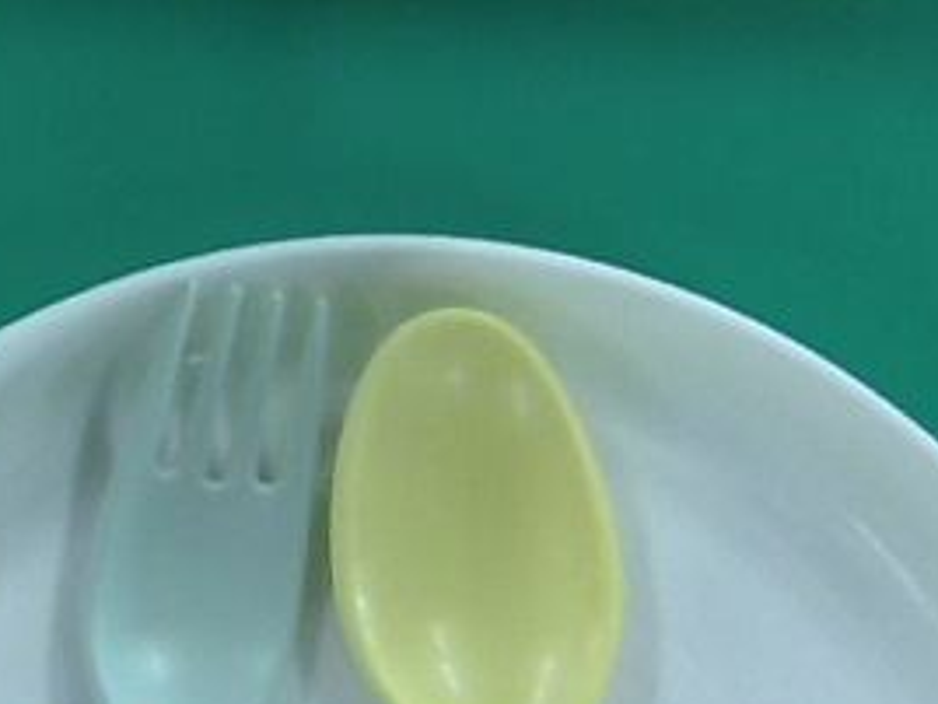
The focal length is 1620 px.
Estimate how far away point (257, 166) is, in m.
0.21
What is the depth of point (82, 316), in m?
0.18
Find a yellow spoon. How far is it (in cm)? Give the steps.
Location: (477, 558)
Opposite edges: (365, 670), (610, 670)
Size in pixels = 610 - 365 = 245 px
Real size ≈ 2.9 cm
Depth = focal length · real size / size in pixels = 1620 · 2.9 / 245 = 19.2 cm
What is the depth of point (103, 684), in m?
0.19
